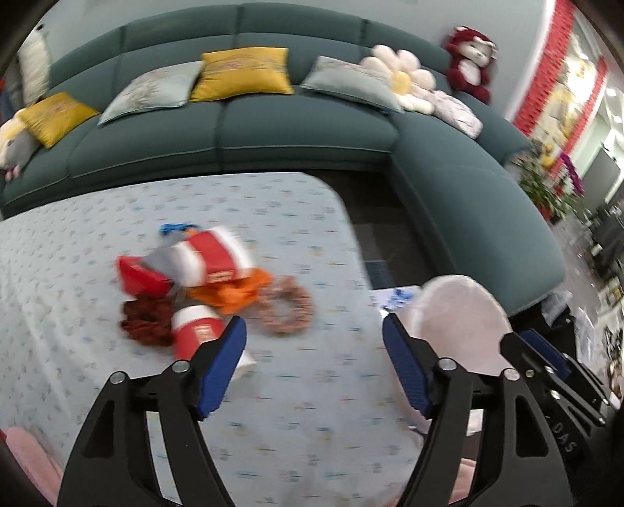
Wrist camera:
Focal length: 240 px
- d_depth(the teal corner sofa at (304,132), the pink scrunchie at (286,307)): 48cm.
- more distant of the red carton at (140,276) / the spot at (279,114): The spot at (279,114).
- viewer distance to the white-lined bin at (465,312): 38cm.
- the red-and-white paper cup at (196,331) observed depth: 22cm.
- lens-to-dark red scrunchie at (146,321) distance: 23cm.
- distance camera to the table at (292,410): 23cm.
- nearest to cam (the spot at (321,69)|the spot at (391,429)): The spot at (391,429).
